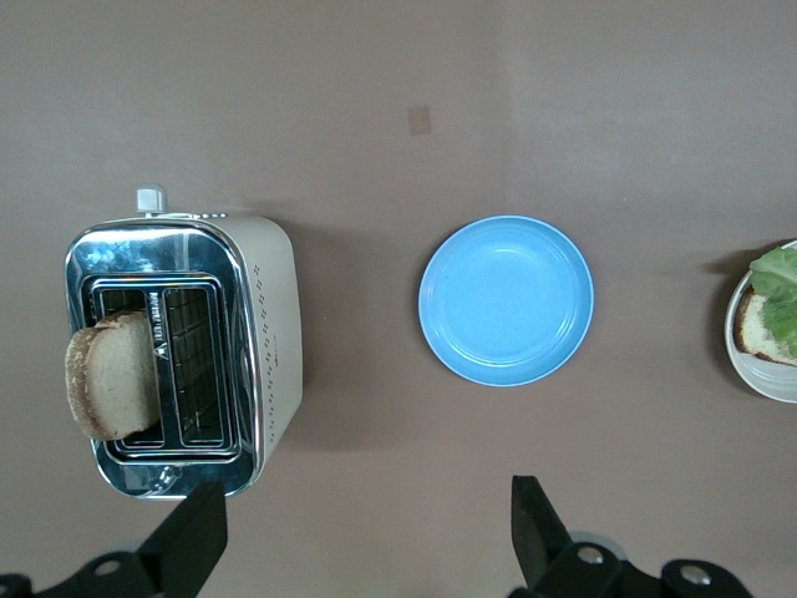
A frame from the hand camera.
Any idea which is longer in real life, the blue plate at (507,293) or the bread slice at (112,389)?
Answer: the blue plate
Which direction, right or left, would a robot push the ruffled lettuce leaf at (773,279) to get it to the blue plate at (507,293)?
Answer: left
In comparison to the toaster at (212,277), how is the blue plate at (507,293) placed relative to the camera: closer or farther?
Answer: farther
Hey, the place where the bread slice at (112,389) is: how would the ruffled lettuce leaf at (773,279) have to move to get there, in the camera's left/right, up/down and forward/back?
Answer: 25.3 inches left, 3.7 inches down, 6.0 inches back
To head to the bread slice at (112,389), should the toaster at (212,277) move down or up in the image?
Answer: down
